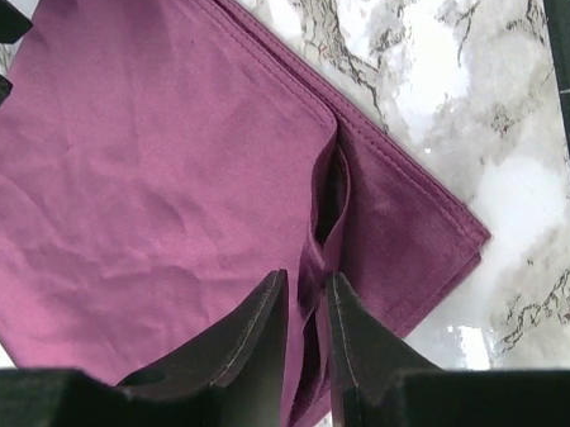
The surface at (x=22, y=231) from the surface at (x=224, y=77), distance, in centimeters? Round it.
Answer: 17 centimeters
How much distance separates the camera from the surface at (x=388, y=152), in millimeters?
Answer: 184 millimeters
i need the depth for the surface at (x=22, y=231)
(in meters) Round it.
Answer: 0.30 meters
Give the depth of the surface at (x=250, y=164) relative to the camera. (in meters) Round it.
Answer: 0.22 meters
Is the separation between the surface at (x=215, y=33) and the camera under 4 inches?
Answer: no
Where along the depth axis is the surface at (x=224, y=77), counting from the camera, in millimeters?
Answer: 218 millimeters
